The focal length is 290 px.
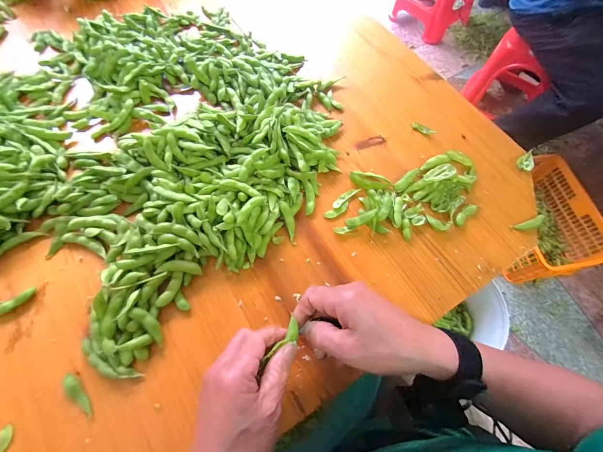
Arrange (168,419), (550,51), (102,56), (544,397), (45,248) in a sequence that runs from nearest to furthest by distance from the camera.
(544,397) → (168,419) → (45,248) → (102,56) → (550,51)

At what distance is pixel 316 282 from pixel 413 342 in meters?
0.143

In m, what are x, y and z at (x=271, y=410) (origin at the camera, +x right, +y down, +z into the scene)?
(-0.023, 0.144, 0.236)

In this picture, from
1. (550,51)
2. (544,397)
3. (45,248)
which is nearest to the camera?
(544,397)

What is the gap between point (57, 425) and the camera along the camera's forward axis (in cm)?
31.0

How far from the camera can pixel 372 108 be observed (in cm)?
49.2

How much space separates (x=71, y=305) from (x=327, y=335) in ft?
0.988

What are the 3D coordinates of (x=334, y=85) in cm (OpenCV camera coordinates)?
(5.9, -24.6, 50.0)

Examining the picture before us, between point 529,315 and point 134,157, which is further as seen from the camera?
point 529,315

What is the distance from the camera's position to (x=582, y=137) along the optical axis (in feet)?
4.419

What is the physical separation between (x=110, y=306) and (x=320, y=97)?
1.372 ft

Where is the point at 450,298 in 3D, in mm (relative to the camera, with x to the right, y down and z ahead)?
(183, 88, 353)

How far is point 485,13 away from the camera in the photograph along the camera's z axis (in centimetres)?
197.7

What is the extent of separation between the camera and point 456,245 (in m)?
0.381

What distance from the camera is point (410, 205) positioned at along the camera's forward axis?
40.4 cm

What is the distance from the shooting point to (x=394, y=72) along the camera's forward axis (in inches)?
20.89

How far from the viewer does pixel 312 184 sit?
1.347 feet

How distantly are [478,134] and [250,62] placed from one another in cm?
40.0

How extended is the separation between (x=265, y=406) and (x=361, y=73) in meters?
0.532

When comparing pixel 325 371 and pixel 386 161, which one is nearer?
pixel 325 371

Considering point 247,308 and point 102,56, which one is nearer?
point 247,308

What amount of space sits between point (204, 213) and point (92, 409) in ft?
0.745

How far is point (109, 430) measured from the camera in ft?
1.010
